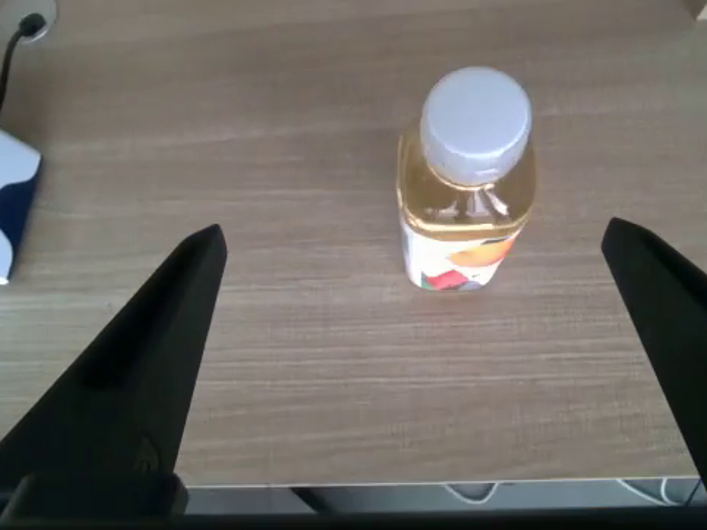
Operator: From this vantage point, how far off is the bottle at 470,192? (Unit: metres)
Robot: 0.197 metres
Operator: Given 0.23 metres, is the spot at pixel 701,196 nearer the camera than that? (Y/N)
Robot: N
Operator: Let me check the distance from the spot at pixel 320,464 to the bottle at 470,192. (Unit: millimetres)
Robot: 214 millimetres
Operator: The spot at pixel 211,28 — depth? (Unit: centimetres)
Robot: 42.8 centimetres
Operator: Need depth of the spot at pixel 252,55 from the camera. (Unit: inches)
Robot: 16.3 inches
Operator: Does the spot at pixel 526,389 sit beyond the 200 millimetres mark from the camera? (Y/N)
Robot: Y
